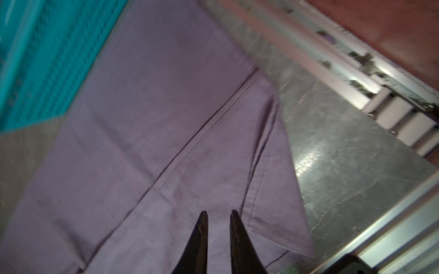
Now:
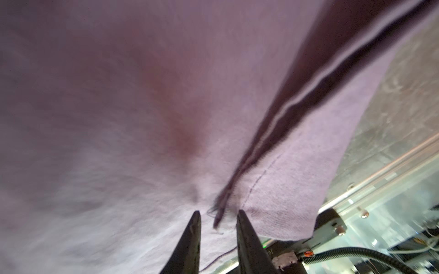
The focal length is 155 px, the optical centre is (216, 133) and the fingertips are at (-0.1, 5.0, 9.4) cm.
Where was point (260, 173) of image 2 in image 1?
[254, 194]
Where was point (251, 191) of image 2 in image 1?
[253, 206]
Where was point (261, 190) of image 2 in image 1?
[260, 207]
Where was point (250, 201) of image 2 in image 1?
[254, 212]
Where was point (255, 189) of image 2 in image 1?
[255, 204]
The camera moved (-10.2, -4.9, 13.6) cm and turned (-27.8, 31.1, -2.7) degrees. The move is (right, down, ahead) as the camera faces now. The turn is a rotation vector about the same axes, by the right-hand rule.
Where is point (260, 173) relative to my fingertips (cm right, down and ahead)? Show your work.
In image 1: (254, 194)
Lens distortion: small
Corrected for the turn = (254, 194) rotated by (27.8, -31.1, 2.7) degrees = (165, 114)
Shift in x = 165 - 260 = -95 px
Pixels from centre = 165 - 216 = -51 px
Depth = (focal length × move right - pixels from centre × move ahead) / shift = (155 × (-10.2) - (-51) × 13.6) / (-95) = (-1581 - (-693.6)) / (-95) = -887.4 / (-95) = 9.3 cm
Right of the camera = (x - centre x) × depth / focal length = (260 - 216) × 9.3 / 155 = 2.6 cm
Down from the camera = (y - centre y) × depth / focal length = (173 - 133) × 9.3 / 155 = 2.4 cm
Offset = (right, down, depth) - fingertips = (2.6, 2.4, 9.3) - (-0.1, 5.0, 9.4) = (2.7, -2.6, -0.1) cm
If I closed now, would that point be between the fingertips? no
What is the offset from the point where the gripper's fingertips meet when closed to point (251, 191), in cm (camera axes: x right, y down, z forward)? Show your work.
In image 1: (253, 206)
Lens distortion: small
Corrected for the turn = (253, 206) rotated by (27.8, -31.1, 2.7) degrees = (164, 125)
Shift in x = 164 - 251 = -87 px
Pixels from centre = 164 - 216 = -52 px
Depth = (focal length × move right - pixels from centre × move ahead) / shift = (155 × (-10.2) - (-52) × 13.6) / (-87) = (-1581 - (-707.2)) / (-87) = -873.8 / (-87) = 10.0 cm
Right of the camera = (x - centre x) × depth / focal length = (251 - 216) × 10.0 / 155 = 2.3 cm
Down from the camera = (y - centre y) × depth / focal length = (191 - 133) × 10.0 / 155 = 3.7 cm
Offset = (right, down, depth) - fingertips = (2.3, 3.7, 10.0) - (-0.1, 5.0, 9.4) = (2.4, -1.3, 0.6) cm
If I closed now, would that point be between the fingertips? maybe
